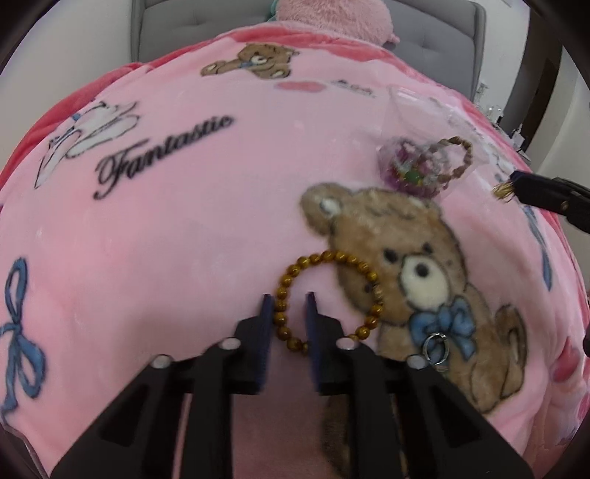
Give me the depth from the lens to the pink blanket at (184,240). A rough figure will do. 14cm
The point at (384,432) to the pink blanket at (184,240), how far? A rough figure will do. 14cm
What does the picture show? A gripper is poised over a beaded bracelet on a pink, teddy bear-patterned blanket on a bed.
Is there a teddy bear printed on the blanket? Yes, there is.
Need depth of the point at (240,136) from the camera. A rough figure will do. 20cm
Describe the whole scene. A bed with a grey headboard is covered by a pink blanket printed with teddy bears, blue bows and lettering. A beaded bracelet lies between the dark gripper fingers in the foreground, with a small ring nearby. Farther back is a clear container with more beaded jewelry, and another dark gripper reaches in from the right holding something gold-coloured.
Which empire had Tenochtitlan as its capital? The Aztec Empire
